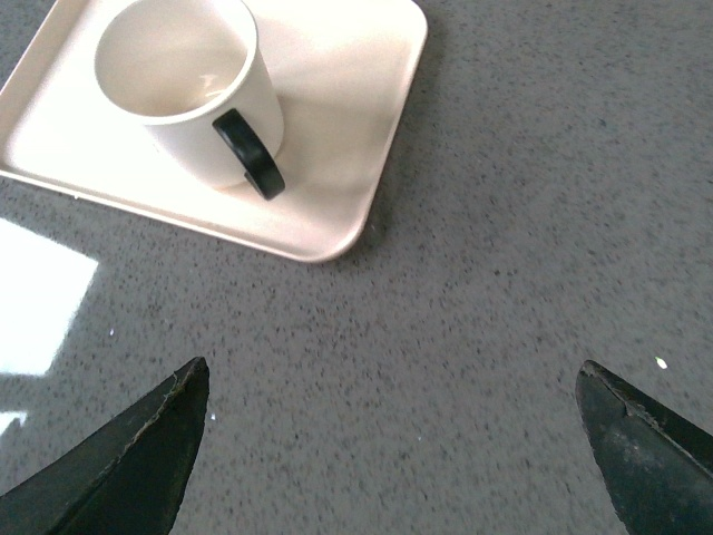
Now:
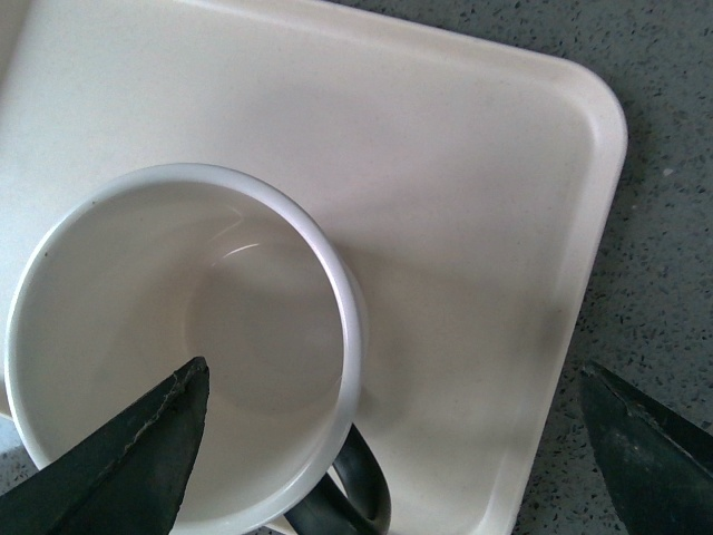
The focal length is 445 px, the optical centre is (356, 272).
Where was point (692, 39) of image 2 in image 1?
out of view
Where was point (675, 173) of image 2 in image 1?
[462, 52]
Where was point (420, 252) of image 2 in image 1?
[316, 96]
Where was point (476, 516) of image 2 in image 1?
[347, 232]
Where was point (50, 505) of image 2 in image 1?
on the gripper
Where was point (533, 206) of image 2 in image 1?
[381, 70]
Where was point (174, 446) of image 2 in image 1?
on the gripper
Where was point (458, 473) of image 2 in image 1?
[336, 209]
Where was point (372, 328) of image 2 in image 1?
[287, 135]
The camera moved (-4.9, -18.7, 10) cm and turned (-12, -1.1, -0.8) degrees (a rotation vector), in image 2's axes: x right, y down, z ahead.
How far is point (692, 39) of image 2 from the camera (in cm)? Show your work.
Same point in image 1: out of view, so can't triangulate
Estimated depth ≈ 19.3 cm
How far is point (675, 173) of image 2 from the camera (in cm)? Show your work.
Same point in image 1: (462, 52)
Lens distortion: small
Without the rotation = (462, 52) rotated by (12, 1.1, 0.8) degrees = (491, -79)
Disparity in y = -79 − 173 = -252 px
Pixels from centre = -79 − 272 = -351 px
Depth = (focal length × move down − pixels from centre × move ahead) / disparity = (445 × (-18.7) − (-351) × 10) / (-252) = (-8321.5 − (-3510)) / (-252) = -4811.5 / (-252) = 19.1 cm
